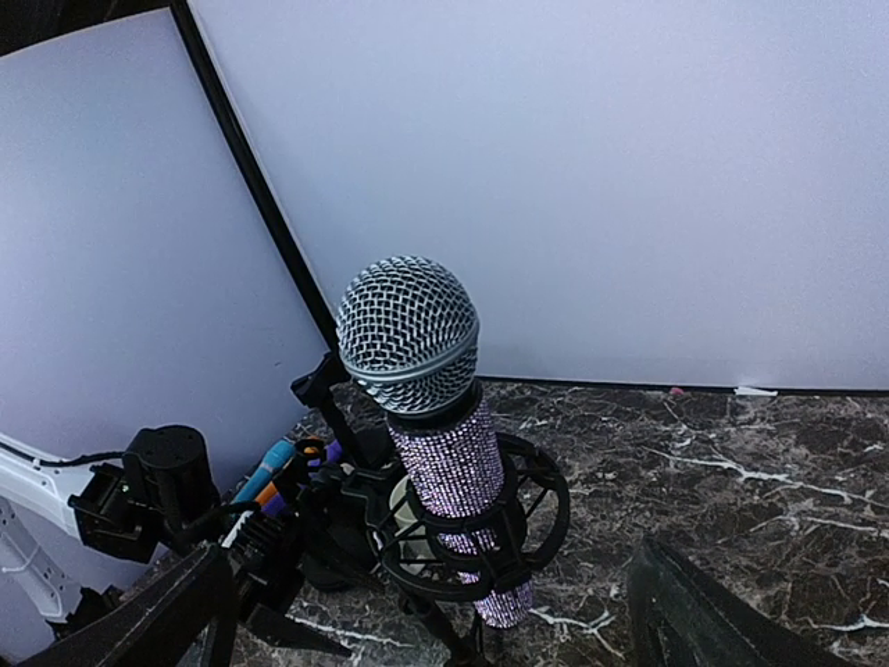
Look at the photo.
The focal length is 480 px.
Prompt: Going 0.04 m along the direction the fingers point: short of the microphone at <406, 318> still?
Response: yes

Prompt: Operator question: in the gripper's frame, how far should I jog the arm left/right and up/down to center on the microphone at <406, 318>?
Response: left by 0.009 m / up by 0.025 m

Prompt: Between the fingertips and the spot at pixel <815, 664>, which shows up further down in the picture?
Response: the spot at pixel <815, 664>

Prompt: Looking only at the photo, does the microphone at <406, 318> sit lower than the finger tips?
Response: no

